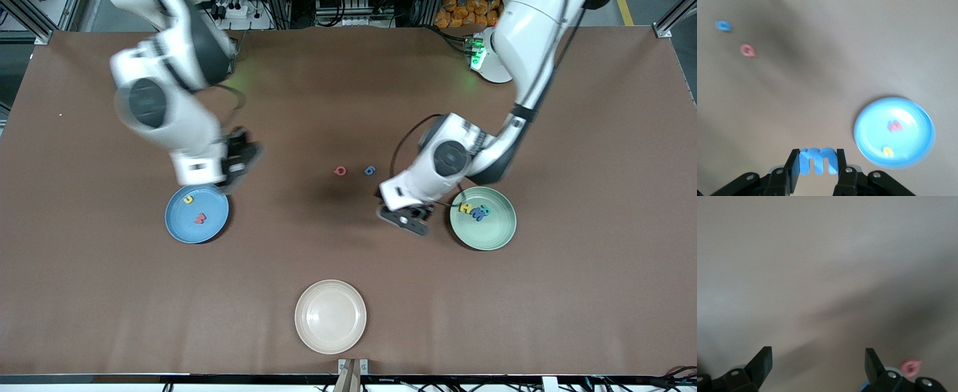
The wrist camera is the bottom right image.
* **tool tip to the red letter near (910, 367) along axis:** 0.13 metres
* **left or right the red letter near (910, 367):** Right
